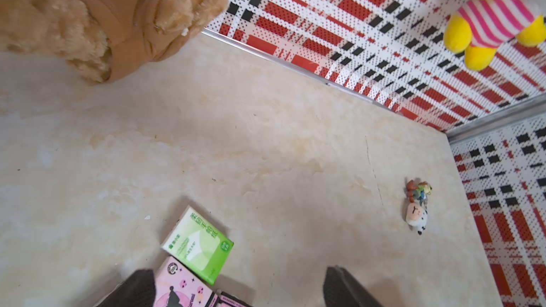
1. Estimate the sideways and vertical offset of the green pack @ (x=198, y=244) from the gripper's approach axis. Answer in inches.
1.8 inches to the left, then 5.4 inches down.
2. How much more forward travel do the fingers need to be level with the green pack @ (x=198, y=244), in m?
0.140 metres.
